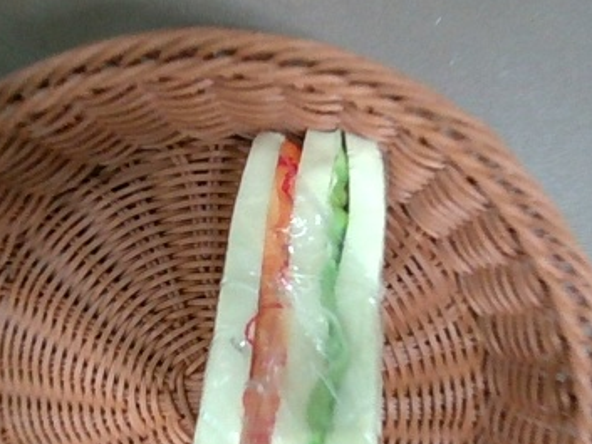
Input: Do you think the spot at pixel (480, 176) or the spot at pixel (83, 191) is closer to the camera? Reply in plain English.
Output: Depth-wise, of the spot at pixel (480, 176) and the spot at pixel (83, 191), the nearer is the spot at pixel (480, 176).
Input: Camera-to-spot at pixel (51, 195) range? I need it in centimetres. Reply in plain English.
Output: The camera's distance to the spot at pixel (51, 195) comes out to 26.5 centimetres.
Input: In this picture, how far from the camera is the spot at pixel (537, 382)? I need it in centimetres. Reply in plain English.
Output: The picture puts the spot at pixel (537, 382) at a depth of 24.3 centimetres.
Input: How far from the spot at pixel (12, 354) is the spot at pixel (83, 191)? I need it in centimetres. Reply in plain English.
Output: As the crow flies, the spot at pixel (83, 191) to the spot at pixel (12, 354) is 7.9 centimetres.
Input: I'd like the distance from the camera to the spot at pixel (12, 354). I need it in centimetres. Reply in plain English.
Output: Along the camera's viewing axis, the spot at pixel (12, 354) is 27.7 centimetres out.
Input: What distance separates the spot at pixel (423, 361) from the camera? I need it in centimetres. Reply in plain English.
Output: Along the camera's viewing axis, the spot at pixel (423, 361) is 26.5 centimetres out.
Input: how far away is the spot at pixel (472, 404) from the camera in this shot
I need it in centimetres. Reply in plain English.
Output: The picture puts the spot at pixel (472, 404) at a depth of 27.1 centimetres.
